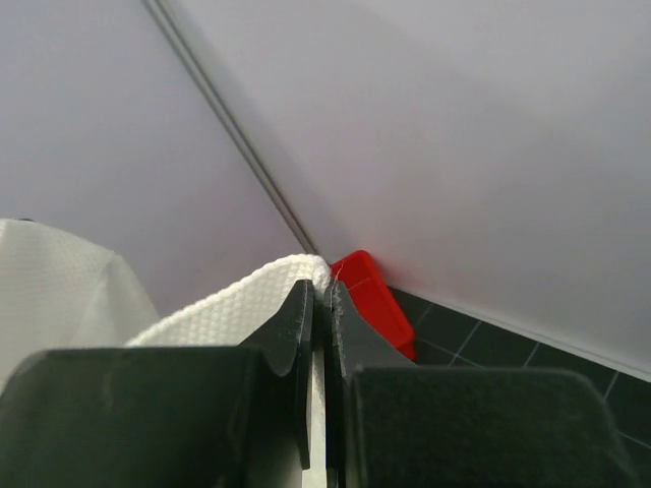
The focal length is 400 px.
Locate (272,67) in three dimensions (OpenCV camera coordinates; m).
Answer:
(-0.089, -0.286, 0.644)

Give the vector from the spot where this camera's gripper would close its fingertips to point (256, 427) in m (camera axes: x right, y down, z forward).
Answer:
(-0.004, 0.000, -0.111)

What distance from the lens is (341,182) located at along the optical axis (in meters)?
0.747

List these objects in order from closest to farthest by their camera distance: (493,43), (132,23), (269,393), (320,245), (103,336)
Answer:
(269,393) → (103,336) → (493,43) → (132,23) → (320,245)

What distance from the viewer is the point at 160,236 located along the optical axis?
2.661 ft

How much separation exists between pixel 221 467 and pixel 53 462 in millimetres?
12

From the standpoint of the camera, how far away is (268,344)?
0.280 feet

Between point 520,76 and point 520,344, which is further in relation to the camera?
point 520,344

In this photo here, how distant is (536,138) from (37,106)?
0.739 meters

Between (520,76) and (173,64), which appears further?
(173,64)

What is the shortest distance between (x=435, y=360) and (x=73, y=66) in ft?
2.613

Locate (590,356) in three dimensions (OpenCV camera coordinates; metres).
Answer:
(0.393, 0.169, 0.588)

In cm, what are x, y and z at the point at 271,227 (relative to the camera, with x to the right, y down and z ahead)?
(-13.6, -4.0, 96.9)

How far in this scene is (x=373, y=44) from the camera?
1.575 ft

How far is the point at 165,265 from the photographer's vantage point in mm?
829

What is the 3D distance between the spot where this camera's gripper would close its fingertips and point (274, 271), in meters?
0.037

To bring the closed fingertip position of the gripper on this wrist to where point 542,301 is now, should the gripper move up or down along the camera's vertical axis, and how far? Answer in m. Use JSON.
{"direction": "down", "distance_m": 0.069}

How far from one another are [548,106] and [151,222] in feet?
2.316

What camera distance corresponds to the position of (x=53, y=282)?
30.1cm

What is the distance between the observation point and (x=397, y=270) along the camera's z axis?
84.5 centimetres

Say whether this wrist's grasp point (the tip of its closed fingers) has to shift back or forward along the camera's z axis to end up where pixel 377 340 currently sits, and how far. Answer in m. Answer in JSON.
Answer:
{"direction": "back", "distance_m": 0.059}

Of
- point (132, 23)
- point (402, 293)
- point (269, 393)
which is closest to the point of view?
point (269, 393)

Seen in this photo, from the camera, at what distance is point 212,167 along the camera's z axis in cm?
84.6

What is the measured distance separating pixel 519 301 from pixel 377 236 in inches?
11.14

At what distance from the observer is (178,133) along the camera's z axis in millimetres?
788

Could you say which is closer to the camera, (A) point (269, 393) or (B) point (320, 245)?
(A) point (269, 393)

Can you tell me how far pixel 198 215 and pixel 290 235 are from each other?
9.65 inches
